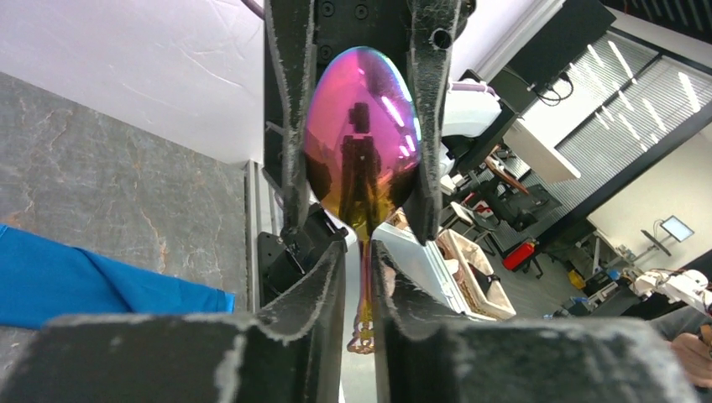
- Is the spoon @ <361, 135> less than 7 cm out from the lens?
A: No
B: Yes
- A
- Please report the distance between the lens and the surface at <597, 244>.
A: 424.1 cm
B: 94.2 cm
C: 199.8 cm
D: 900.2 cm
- A
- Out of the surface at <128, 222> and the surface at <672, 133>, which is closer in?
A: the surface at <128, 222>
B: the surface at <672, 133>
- A
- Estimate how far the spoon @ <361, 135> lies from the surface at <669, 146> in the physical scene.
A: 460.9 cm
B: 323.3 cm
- A
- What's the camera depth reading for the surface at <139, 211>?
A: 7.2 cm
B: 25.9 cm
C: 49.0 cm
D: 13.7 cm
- C
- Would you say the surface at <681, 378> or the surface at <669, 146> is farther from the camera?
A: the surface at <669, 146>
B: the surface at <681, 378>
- A
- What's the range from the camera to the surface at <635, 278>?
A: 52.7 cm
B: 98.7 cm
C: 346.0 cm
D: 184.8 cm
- B
